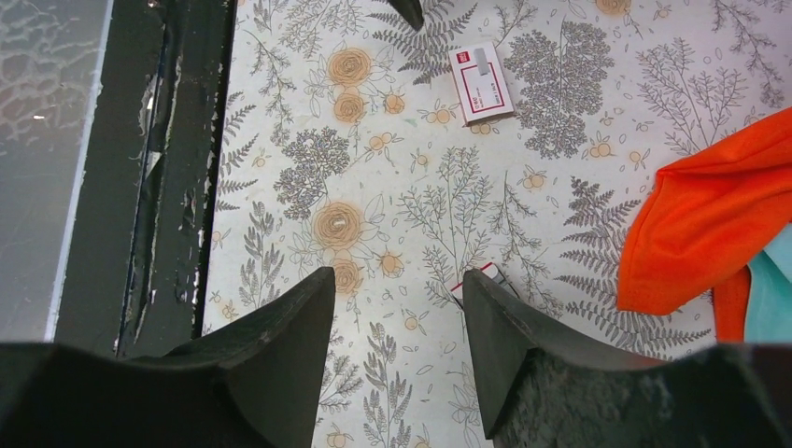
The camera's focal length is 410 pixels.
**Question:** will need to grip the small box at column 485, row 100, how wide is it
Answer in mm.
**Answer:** 39 millimeters.

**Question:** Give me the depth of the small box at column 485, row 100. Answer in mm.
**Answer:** 330 millimeters.

